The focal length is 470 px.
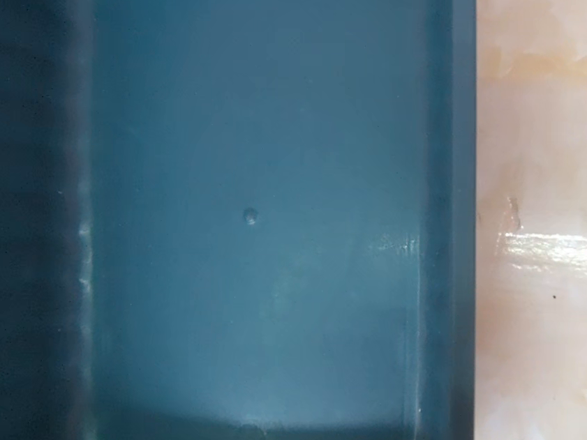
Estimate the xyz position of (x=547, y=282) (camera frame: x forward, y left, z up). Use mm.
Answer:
(152, -90, -22)

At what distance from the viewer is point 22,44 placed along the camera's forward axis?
19.2 centimetres

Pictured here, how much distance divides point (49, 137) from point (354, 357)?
0.434 ft

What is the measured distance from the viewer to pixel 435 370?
162 mm

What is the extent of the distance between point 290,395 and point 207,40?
128mm

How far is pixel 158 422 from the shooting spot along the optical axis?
7.99 inches

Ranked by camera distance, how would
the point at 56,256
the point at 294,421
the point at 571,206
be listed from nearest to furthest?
the point at 571,206 → the point at 294,421 → the point at 56,256

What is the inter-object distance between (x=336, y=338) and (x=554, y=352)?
80mm

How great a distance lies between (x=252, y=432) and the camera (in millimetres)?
190

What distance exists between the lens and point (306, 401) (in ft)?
0.599

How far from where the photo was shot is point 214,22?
191 mm

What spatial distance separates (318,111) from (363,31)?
1.25 inches

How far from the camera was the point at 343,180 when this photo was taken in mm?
175

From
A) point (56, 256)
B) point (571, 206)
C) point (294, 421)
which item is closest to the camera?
point (571, 206)

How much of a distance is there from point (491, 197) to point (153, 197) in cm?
12.7

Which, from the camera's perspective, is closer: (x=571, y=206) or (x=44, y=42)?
(x=571, y=206)

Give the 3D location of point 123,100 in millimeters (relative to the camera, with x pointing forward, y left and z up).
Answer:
(204, 59, 43)

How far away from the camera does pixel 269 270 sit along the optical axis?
186mm

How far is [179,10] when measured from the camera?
19.6cm

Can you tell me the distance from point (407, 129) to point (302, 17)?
0.055m

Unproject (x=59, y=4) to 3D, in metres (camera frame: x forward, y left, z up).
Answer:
(0.202, 0.079, 0.073)

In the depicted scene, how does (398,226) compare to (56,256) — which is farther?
(56,256)

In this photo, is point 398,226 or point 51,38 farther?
point 51,38
